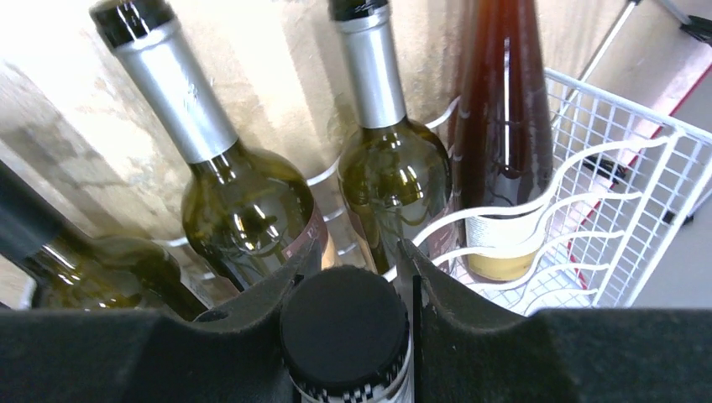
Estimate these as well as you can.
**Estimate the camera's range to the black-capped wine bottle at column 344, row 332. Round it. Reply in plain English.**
Approximately 8 centimetres.

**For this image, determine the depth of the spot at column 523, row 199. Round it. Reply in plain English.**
About 26 centimetres from the camera.

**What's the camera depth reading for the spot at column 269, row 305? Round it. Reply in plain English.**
It's 8 centimetres away.

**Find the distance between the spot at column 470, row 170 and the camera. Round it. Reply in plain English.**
27 centimetres from the camera.

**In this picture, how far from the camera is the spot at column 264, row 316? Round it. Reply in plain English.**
About 7 centimetres from the camera.

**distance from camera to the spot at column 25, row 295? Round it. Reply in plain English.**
Looks like 23 centimetres.

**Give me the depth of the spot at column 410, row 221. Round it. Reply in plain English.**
Looks like 23 centimetres.

